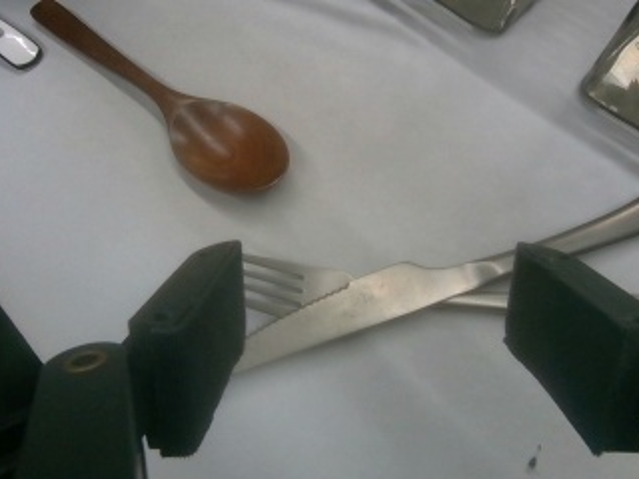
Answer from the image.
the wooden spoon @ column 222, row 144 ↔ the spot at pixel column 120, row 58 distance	0.090 m
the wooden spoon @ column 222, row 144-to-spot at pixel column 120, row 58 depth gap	0.039 m
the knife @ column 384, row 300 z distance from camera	0.172 m
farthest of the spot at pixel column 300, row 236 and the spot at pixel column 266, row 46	the spot at pixel column 266, row 46
